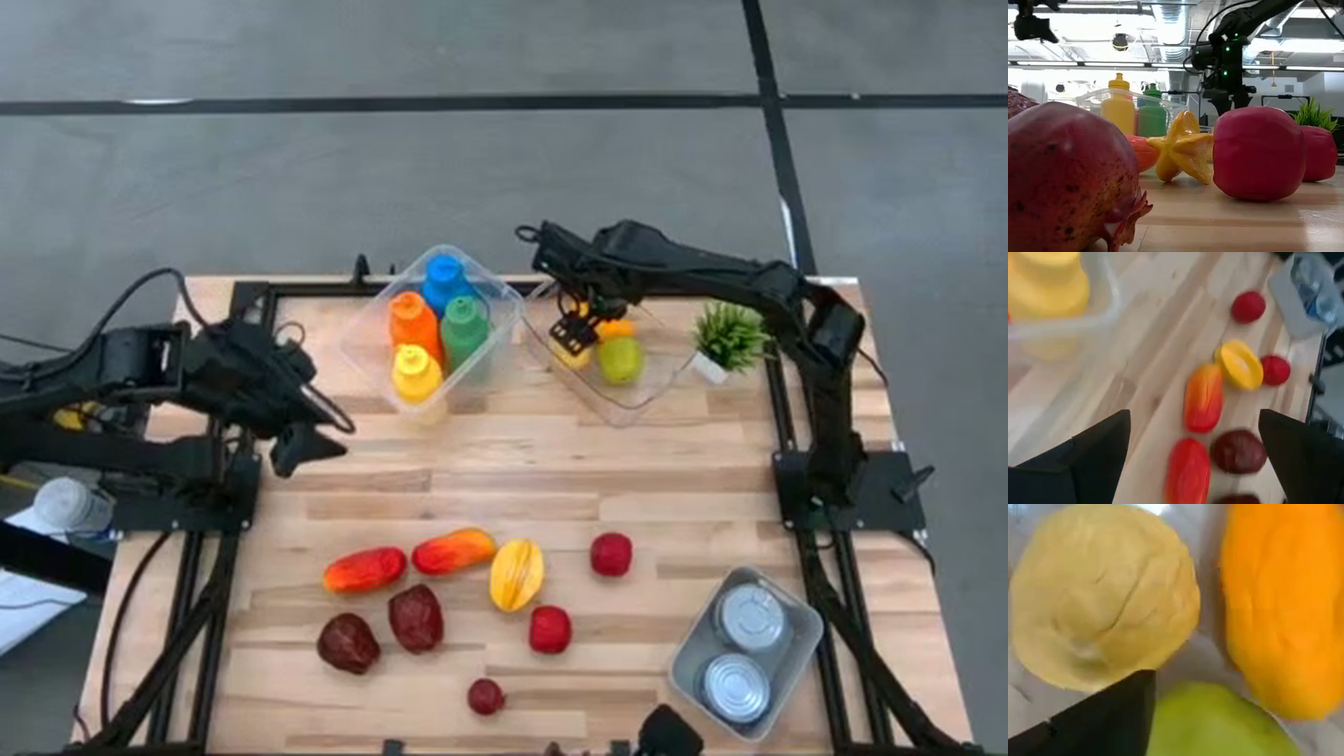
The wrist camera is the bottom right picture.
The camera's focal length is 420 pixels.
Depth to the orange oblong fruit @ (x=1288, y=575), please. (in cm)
15.5 centimetres from the camera.
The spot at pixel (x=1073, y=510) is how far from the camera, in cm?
About 15.2 centimetres from the camera.
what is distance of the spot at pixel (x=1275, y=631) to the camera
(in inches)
Roughly 6.2 inches from the viewpoint.
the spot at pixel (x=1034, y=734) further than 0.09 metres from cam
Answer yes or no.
No.
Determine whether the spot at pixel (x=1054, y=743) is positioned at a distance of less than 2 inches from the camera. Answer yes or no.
No.
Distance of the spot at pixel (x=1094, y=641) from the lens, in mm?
That's 152 millimetres.
